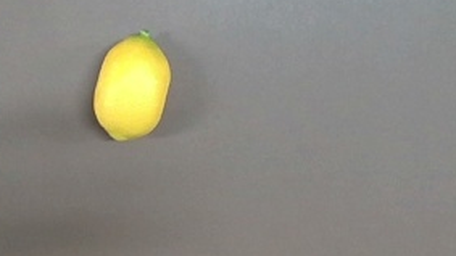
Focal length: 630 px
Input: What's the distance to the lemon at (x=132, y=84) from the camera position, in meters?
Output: 0.499 m.
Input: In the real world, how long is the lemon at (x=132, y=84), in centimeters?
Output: 9.5 cm.
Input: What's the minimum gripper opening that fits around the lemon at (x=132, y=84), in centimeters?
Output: 5.7 cm.
